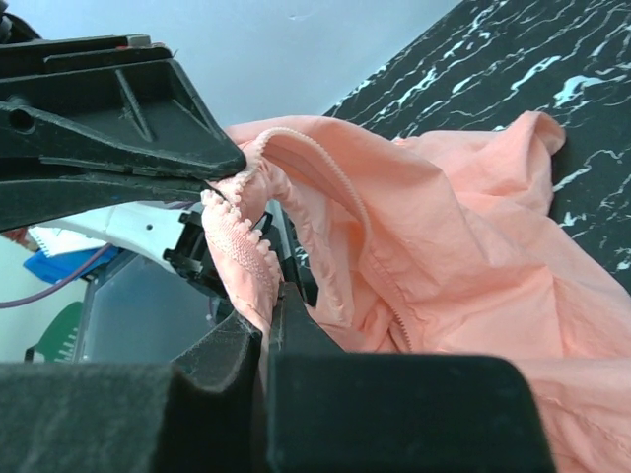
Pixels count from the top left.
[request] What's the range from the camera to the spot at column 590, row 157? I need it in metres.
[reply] 0.386m
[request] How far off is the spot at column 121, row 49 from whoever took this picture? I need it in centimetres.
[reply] 17.3cm
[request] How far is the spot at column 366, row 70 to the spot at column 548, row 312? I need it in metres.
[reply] 0.485m
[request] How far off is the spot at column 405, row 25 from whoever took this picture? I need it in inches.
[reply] 25.9in
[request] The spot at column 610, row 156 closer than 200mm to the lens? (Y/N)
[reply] N
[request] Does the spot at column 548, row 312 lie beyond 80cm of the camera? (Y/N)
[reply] N
